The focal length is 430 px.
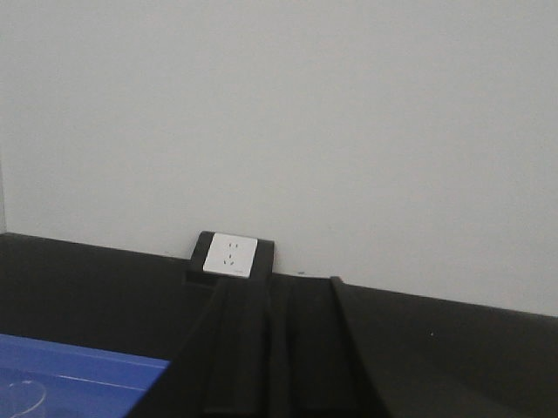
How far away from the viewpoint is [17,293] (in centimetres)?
69.3

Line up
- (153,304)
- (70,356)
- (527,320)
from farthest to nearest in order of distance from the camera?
(527,320) > (153,304) > (70,356)

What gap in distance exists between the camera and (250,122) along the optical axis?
0.78 meters

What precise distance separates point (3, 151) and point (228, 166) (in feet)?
1.50

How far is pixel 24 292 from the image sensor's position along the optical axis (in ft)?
2.30

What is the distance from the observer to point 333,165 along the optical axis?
30.47 inches

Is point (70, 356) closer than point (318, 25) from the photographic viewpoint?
Yes

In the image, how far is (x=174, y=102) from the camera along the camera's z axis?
2.573ft

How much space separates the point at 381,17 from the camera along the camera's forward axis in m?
0.70

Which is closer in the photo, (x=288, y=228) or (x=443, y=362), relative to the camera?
(x=443, y=362)

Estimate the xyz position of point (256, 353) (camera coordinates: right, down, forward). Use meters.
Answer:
(-0.004, 0.030, 0.080)

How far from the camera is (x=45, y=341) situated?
543mm

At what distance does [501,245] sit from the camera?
769 mm

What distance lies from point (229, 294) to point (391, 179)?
2.288 feet

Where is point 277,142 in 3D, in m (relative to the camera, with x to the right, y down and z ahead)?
(-0.004, -0.095, 0.777)

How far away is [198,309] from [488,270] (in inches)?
20.38

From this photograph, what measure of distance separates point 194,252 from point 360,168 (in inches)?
13.36

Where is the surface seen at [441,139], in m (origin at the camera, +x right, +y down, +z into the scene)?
(0.275, -0.094, 0.737)

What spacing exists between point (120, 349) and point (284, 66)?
1.670 feet

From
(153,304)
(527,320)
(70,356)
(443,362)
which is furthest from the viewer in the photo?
(527,320)

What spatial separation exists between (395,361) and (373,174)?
710mm

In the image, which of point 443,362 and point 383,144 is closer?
point 443,362

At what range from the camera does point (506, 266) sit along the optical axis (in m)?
0.78
